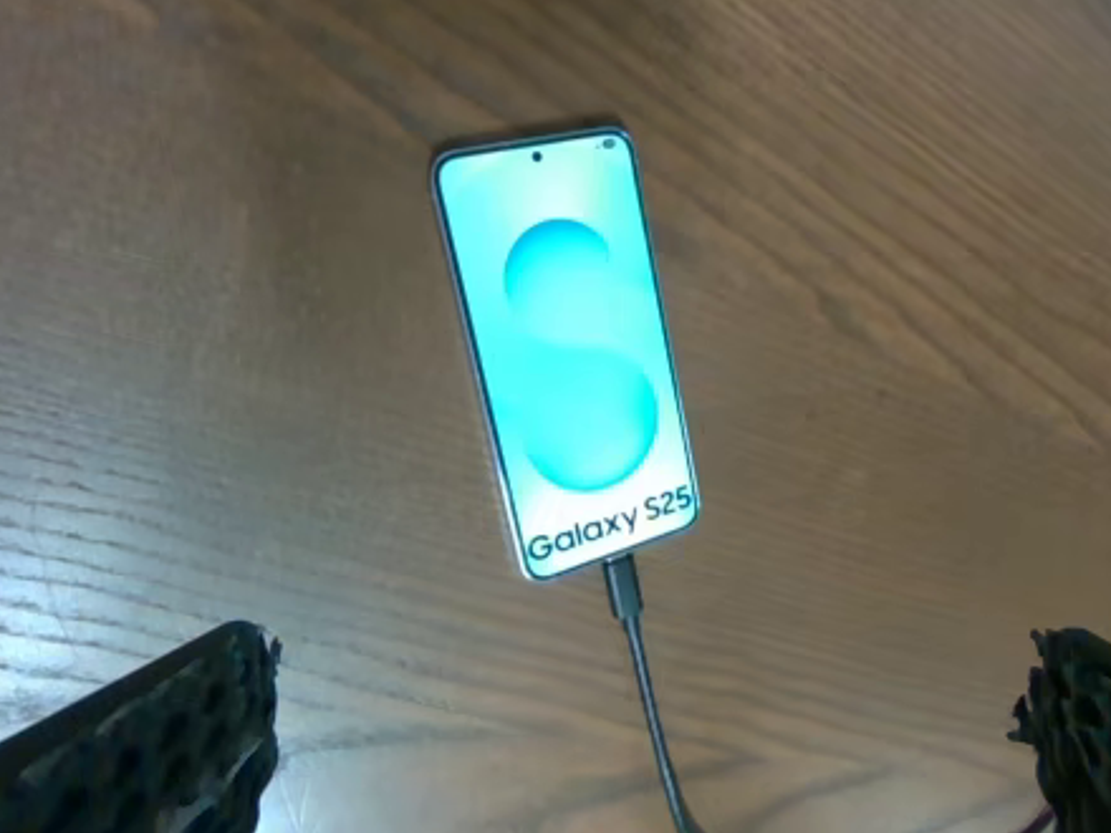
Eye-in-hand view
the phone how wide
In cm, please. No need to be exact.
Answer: Around 7 centimeters, I'd say.
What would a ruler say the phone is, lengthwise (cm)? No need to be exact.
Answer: I'd put the phone at 15 centimeters.
